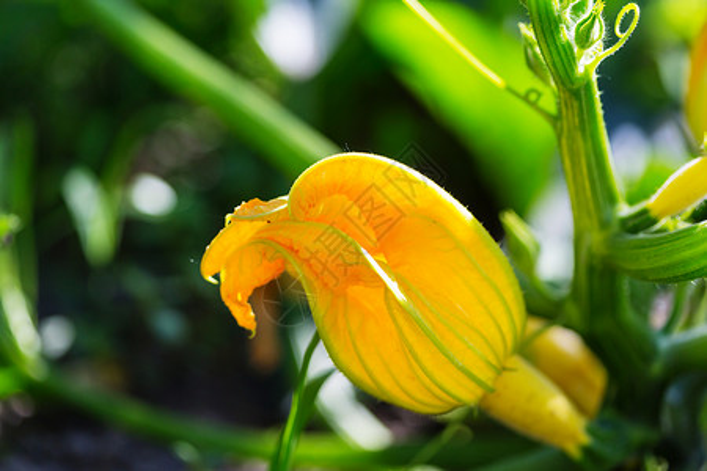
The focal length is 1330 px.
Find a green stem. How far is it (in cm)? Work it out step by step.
Location: (586, 159)
Opposite edges: (577, 88), (596, 233)
Size in the image = sqrt((596 - 577)^2 + (233 - 88)^2) = 146 px
Physical size: about 4.0 cm
Distance = focal length * physical size / size in the image = 1330 * 4.0 / 146 = 36.4 cm
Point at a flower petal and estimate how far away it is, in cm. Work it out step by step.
Location: (382, 322)
Opposite edges: (263, 228), (476, 401)
Size in the image = sqrt((476 - 263)^2 + (401 - 228)^2) = 274 px
Physical size: about 7.3 cm
Distance = focal length * physical size / size in the image = 1330 * 7.3 / 274 = 35.4 cm
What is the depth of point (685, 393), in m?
0.44
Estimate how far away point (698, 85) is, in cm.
45.7
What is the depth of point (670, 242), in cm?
35.6
